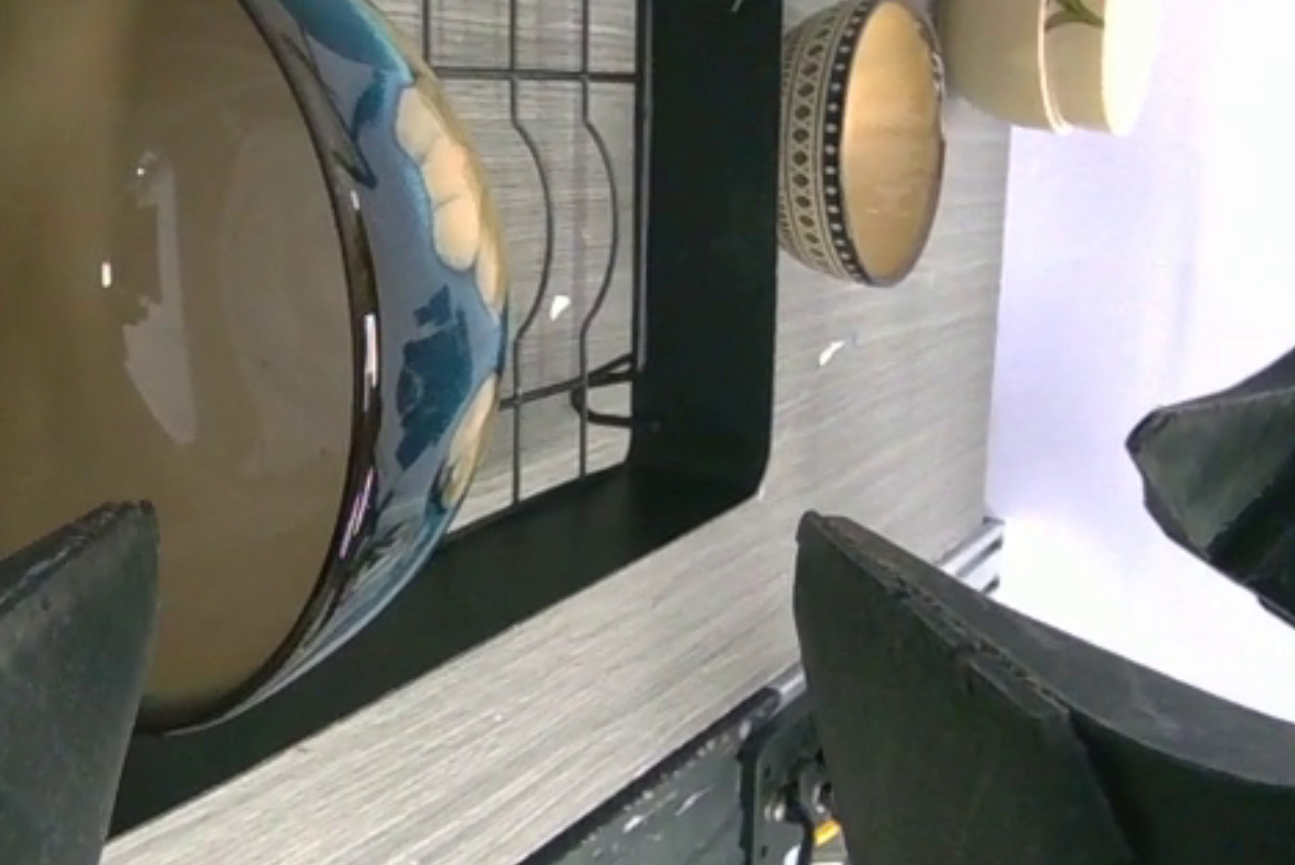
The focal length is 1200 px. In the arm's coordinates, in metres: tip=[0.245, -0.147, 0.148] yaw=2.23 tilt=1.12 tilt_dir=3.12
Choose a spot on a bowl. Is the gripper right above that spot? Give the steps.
Bowl: at (211, 346)
Going straight down, the gripper lands at: (432, 511)
Gap right in the picture ≈ -0.012 m
Gap up in the picture ≈ 0.021 m
Picture right, in the arm's axes = (cos(yaw), sin(yaw)) = (cos(2.23), sin(2.23)) = (-0.612, 0.790)
Picture up, in the arm's axes = (-sin(yaw), cos(yaw)) = (-0.790, -0.612)
Move = gap right · picture right + gap up · picture up = -0.012 · (-0.612, 0.790) + 0.021 · (-0.790, -0.612) = (-0.009, -0.022) m
Target = tip + move = (0.245, -0.147) + (-0.009, -0.022) = (0.236, -0.169) m
Distance to move = √((-0.009)² + (-0.022)²) = 0.024 m
Lined up (within 0.02 m)? 0.024 ≥ 0.02, so no
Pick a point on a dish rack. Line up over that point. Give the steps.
Dish rack: at (617, 111)
Going straight down, the gripper lands at: (432, 511)
Gap right in the picture ≈ 0.211 m
Gap up in the picture ≈ 0.078 m
Picture right, in the arm's axes = (cos(yaw), sin(yaw)) = (cos(2.23), sin(2.23)) = (-0.612, 0.790)
Picture up, in the arm's axes = (-sin(yaw), cos(yaw)) = (-0.790, -0.612)
Move = gap right · picture right + gap up · picture up = 0.211 · (-0.612, 0.790) + 0.078 · (-0.790, -0.612) = (-0.191, 0.119) m
Target = tip + move = (0.245, -0.147) + (-0.191, 0.119) = (0.054, -0.028) m
Distance to move = √((-0.191)² + 0.119²) = 0.225 m
Lined up to begin with (within 0.02 m)? 0.225 ≥ 0.02, so no
